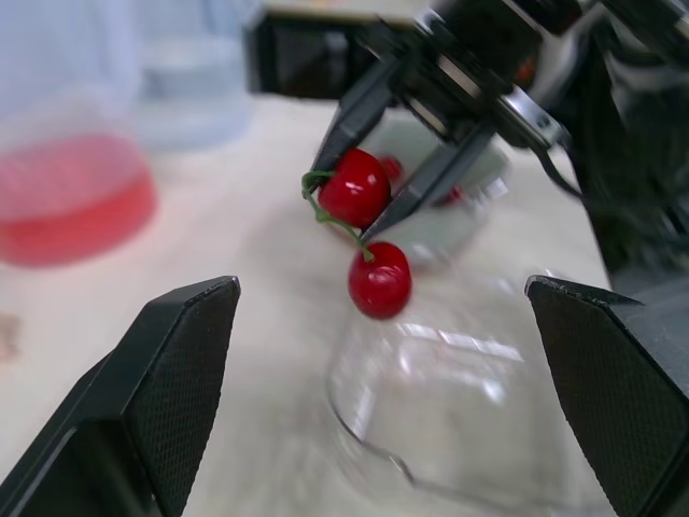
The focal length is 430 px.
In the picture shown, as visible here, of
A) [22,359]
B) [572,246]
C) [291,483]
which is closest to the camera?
[291,483]

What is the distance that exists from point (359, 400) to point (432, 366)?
0.060m

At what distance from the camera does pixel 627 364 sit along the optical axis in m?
0.065

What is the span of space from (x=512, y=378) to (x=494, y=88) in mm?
208

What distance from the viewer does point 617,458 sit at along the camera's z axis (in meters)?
0.068

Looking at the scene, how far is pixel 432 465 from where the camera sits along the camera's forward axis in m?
0.251

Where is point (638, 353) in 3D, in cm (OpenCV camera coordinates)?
(4.4, 1.4, 6.3)

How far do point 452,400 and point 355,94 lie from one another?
0.209 metres

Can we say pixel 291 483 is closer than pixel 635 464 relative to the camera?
No

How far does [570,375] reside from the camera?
0.271ft

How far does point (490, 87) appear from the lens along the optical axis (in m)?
0.167

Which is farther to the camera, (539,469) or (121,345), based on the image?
(539,469)

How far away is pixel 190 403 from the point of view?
70mm

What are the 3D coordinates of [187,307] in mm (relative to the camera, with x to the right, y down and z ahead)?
(-27, 8, 73)

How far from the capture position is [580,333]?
79 millimetres

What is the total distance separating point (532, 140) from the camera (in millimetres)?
168

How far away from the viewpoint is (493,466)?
9.89 inches

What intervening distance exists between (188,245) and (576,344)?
0.384 meters

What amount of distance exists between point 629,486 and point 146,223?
1.444 ft

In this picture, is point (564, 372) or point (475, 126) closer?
point (564, 372)

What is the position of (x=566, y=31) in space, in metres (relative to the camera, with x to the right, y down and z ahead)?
(0.080, -0.082, 0.151)

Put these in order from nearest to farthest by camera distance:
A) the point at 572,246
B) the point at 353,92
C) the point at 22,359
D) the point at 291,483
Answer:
the point at 353,92 → the point at 291,483 → the point at 22,359 → the point at 572,246
